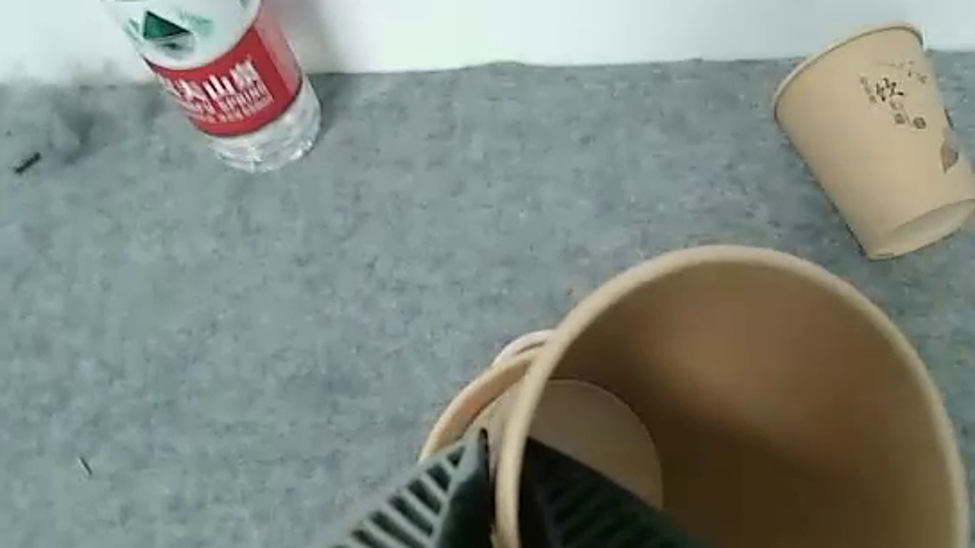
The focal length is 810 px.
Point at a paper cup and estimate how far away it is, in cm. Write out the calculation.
Position in the image: (857, 108)
Opposite edges: (833, 47), (931, 243)
Size in pixels = sqrt((931 - 833)^2 + (243 - 47)^2) = 219 px
Physical size ≈ 9.9 cm
Distance = focal length * physical size / size in pixels = 810 * 9.9 / 219 = 36.6 cm
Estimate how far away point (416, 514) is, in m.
0.11
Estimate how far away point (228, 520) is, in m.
0.35
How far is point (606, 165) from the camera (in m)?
0.41
